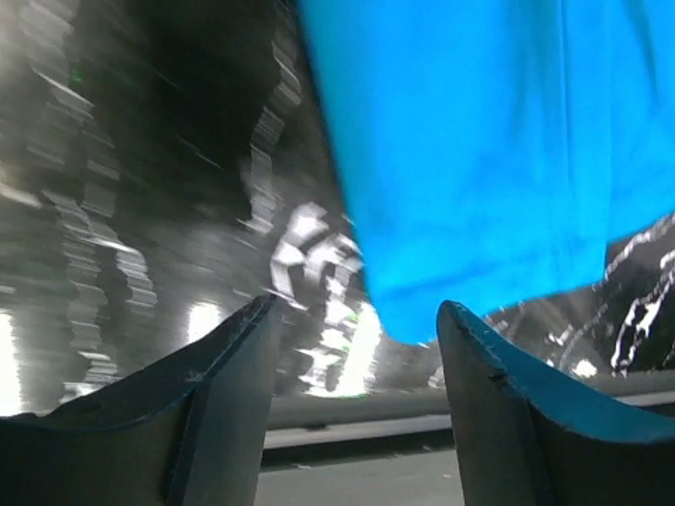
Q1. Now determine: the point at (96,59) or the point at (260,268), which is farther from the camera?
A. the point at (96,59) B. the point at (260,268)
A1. B

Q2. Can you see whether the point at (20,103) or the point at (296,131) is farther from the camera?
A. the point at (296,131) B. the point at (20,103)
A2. A

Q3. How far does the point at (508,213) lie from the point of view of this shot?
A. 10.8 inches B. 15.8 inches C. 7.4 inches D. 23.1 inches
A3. C

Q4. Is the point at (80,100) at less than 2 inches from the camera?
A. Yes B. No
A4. B

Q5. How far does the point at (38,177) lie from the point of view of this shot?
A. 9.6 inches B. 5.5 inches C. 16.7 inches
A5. B

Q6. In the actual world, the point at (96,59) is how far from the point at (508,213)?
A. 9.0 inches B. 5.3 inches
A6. B

